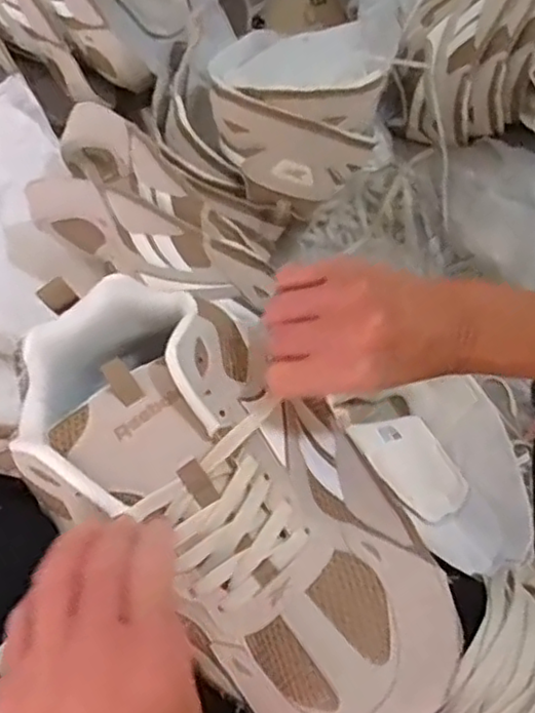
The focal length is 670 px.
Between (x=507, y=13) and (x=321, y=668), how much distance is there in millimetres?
624

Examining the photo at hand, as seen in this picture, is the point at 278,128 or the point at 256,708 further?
the point at 278,128

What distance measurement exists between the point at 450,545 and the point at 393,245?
0.35 m

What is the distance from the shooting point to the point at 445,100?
2.237 ft

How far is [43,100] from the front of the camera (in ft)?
2.75

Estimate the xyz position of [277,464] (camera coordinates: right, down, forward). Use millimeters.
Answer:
(6, 54, 334)

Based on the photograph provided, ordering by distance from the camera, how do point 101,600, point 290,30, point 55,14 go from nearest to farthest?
point 101,600, point 55,14, point 290,30

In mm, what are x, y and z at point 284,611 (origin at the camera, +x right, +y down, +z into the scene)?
(9, 118, 308)

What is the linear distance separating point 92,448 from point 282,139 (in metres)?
0.40

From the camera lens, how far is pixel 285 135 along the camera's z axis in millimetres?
624

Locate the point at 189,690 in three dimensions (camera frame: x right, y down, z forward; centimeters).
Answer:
(-2.9, 12.9, 26.3)

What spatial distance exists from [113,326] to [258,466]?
0.382 ft

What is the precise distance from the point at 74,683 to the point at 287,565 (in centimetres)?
10.9

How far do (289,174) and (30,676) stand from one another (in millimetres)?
506

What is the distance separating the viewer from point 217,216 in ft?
2.09

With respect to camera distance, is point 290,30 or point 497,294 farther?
point 290,30

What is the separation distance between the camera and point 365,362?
300mm

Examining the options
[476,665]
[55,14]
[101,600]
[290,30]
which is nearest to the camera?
[101,600]

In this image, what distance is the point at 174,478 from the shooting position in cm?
32.6

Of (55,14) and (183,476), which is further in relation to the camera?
(55,14)

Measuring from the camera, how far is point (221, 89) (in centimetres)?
65.0

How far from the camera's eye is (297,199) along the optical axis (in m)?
0.67

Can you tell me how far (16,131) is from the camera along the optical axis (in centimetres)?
74.9
